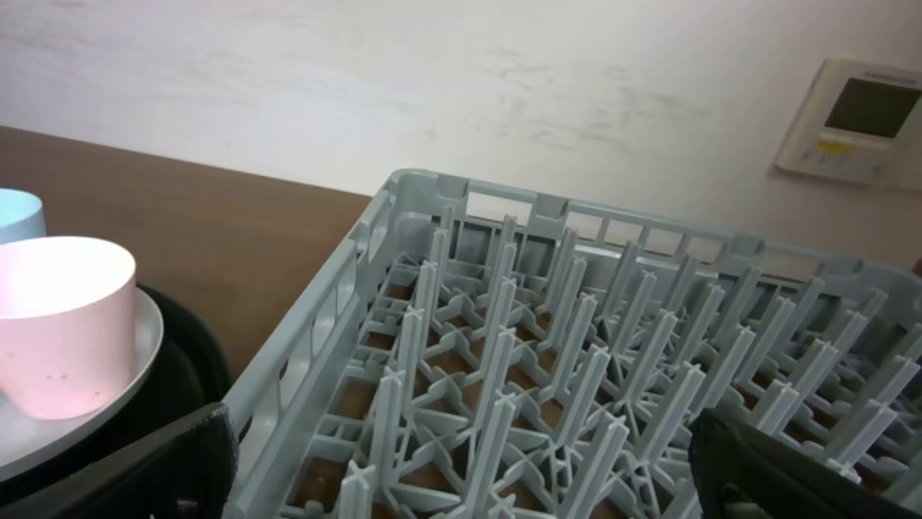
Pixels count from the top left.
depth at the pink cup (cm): 24.2
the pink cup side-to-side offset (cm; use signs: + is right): -20.4
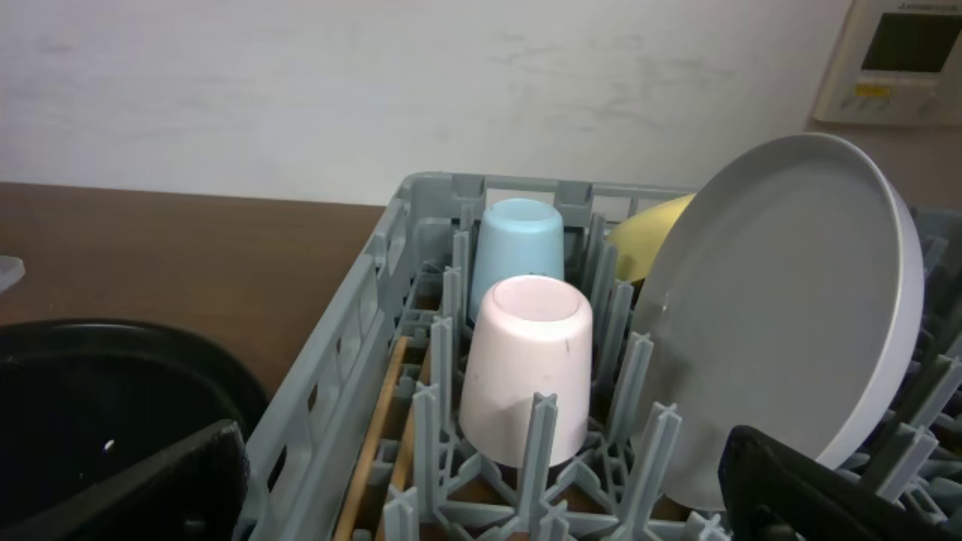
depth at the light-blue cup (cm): 32.6
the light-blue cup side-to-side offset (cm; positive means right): 2.9
